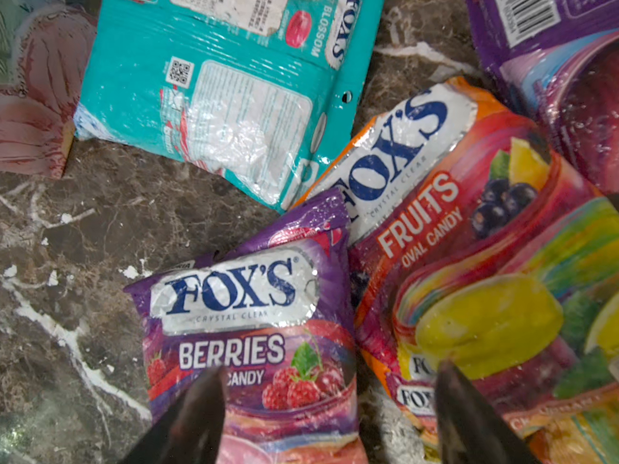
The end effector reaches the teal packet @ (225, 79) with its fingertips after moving five centimetres left, seven centimetres up and eleven centimetres forward.
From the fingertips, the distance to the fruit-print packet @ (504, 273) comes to seven centimetres.
